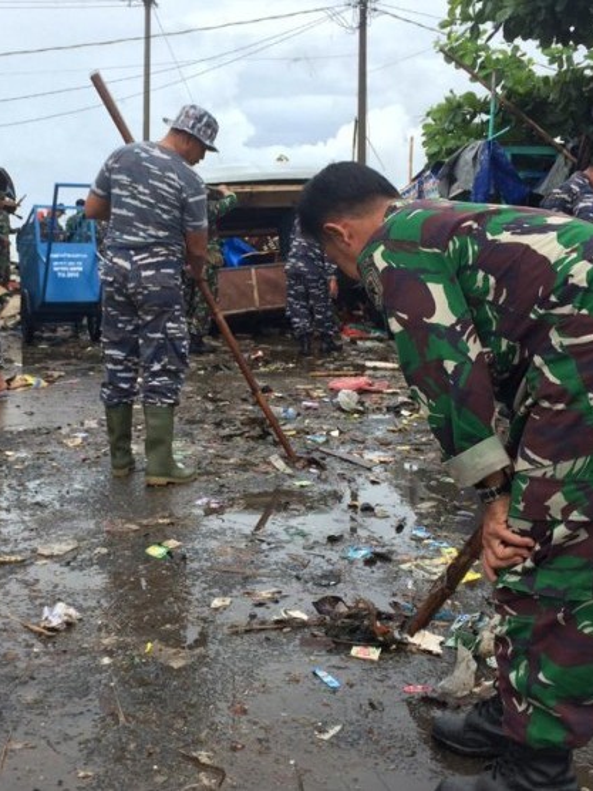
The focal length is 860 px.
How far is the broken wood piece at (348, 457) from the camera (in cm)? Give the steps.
Edge pixels: (317, 447), (373, 468)
True span ≈ 38.5 cm
Span in pixels = √((373 - 317)² + (468 - 447)²) = 60 px
Depth = focal length · true span / span in pixels = 860 · 38.5 / 60 = 551.8 cm
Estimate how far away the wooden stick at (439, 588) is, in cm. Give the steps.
Edge pixels: (481, 535), (406, 634)
True span ≈ 37.5 cm
Span in pixels = √((481 - 406)² + (634 - 535)²) = 124 px
Depth = focal length · true span / span in pixels = 860 · 37.5 / 124 = 260.1 cm
